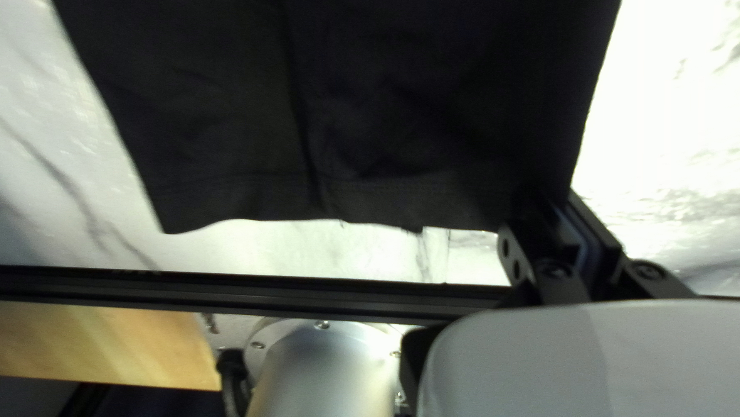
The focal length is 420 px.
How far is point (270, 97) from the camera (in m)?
0.175
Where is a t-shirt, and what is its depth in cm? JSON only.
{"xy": [370, 132], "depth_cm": 17.7}
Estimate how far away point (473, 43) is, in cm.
15.2
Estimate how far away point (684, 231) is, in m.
0.211
